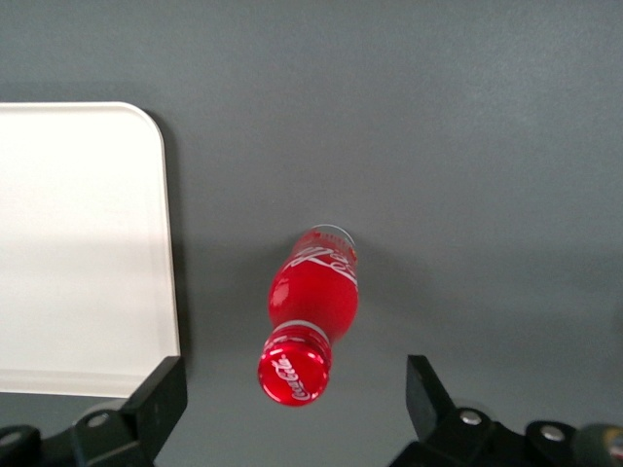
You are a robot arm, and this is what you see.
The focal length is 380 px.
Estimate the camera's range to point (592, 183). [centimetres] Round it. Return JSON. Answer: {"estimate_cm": 30}
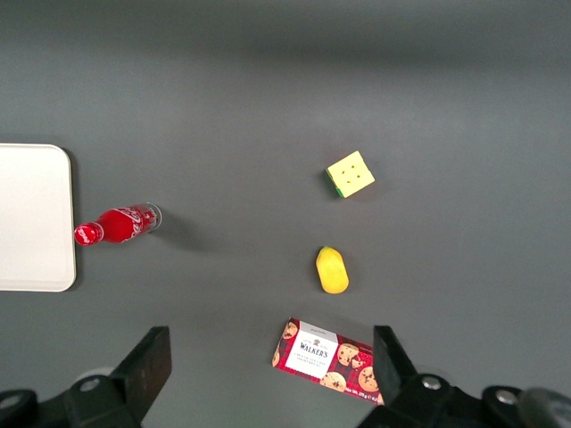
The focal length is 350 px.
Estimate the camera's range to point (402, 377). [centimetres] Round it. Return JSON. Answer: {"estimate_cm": 10}
